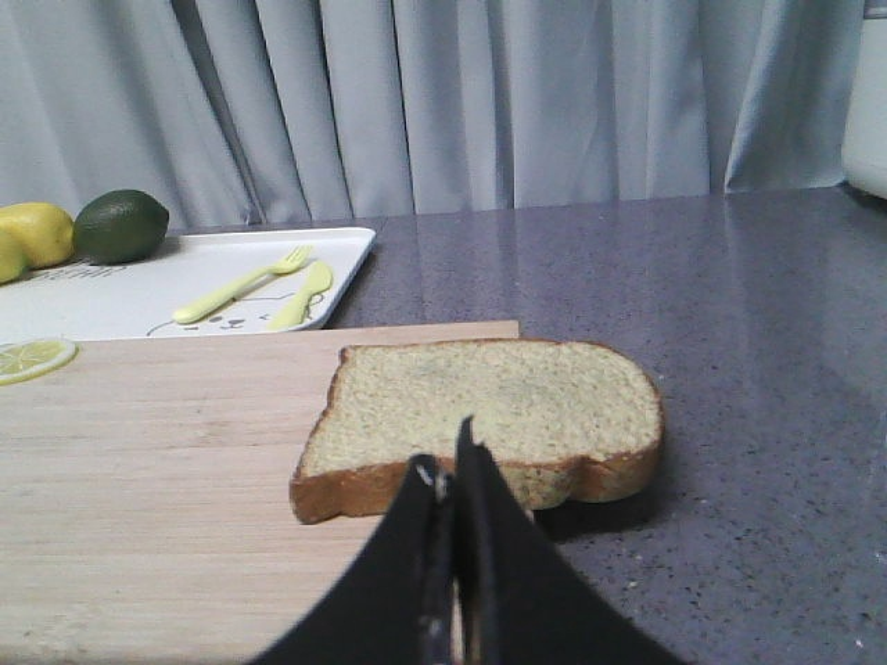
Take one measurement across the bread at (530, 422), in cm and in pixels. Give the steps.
Real size ≈ 13.7 cm
Opposite edges: (310, 436), (661, 414)
Apparent size = √((661 − 310)² + (436 − 414)²) = 352 px
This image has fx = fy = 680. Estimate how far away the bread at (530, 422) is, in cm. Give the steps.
Distance = focal length × real size ÷ apparent size = 680 × 13.7 ÷ 352 = 26.5 cm
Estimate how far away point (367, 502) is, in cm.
24.5
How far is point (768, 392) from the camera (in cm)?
33.9
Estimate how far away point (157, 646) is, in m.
0.201
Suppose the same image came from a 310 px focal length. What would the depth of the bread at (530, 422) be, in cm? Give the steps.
Distance = focal length × real size ÷ apparent size = 310 × 13.7 ÷ 352 = 12.1 cm
